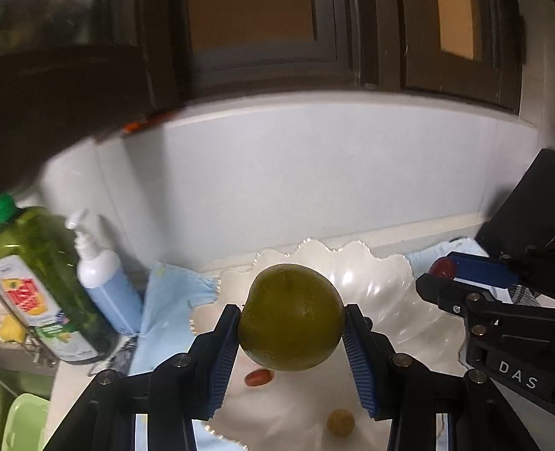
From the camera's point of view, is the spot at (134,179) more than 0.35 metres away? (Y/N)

N.

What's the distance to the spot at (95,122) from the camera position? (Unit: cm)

14.5 centimetres.

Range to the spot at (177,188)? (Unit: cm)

29.4 centimetres.

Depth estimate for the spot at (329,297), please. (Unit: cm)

10.1 centimetres.

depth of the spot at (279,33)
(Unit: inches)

13.5 inches.

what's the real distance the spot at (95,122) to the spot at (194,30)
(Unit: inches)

11.5 inches.

